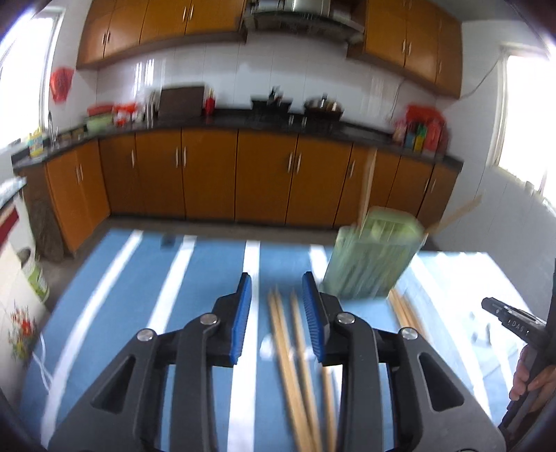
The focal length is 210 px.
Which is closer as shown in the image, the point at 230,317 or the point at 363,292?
the point at 230,317

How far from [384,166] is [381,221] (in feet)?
4.29

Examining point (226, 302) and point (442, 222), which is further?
point (442, 222)

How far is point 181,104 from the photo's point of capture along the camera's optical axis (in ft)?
4.88

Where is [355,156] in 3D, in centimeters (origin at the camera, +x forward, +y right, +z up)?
(134.1, 53.4, 47.9)

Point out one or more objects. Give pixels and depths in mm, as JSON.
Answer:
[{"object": "pale green perforated plastic holder", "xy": [374, 259], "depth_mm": 275}]

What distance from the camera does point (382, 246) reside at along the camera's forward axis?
260 mm

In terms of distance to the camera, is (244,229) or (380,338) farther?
(244,229)

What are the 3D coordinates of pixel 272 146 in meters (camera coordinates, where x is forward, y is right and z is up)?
(1.288, -0.032, 0.506)

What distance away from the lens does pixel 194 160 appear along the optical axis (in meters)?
1.29

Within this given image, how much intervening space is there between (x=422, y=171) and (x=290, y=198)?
110.2 centimetres

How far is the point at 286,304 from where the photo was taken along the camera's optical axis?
0.33 metres

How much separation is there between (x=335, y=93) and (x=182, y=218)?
5.554ft

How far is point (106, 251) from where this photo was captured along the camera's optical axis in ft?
1.14

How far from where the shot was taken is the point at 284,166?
1.37 metres

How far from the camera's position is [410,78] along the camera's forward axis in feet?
4.34

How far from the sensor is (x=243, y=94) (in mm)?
1561

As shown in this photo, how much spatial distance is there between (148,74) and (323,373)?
2.33 metres
